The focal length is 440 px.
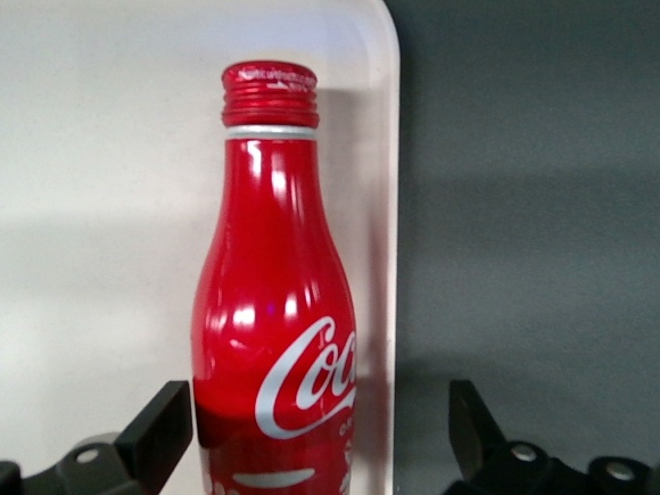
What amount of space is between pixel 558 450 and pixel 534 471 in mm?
116

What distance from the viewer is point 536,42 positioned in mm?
156

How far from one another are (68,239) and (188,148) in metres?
0.059

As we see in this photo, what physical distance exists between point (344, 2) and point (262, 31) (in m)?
0.031

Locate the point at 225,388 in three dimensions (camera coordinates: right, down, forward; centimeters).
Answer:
(-2.9, 3.9, 12.3)

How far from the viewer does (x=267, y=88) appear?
119mm

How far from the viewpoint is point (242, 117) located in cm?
12.1

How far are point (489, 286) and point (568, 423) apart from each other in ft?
0.227

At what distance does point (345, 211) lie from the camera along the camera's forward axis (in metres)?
0.165

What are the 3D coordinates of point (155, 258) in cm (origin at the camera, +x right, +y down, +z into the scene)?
(-6.7, 0.4, 17.1)

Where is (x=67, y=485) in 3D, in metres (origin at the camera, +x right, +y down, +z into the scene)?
(-0.053, 0.048, 0.090)

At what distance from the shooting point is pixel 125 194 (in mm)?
167

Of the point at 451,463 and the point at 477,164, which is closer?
the point at 477,164

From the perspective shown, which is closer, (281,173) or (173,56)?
(281,173)

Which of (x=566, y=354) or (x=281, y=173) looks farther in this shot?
(x=566, y=354)

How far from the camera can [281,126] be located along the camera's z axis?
0.122 metres

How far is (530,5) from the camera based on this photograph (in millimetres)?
154

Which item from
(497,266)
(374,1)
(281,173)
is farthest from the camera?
(497,266)

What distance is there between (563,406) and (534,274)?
0.058 m

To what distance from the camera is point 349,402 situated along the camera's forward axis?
138 mm

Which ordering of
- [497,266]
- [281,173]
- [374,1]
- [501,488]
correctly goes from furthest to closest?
[497,266] → [374,1] → [281,173] → [501,488]

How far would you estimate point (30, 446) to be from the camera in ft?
0.609

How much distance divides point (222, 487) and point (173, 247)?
0.281 ft
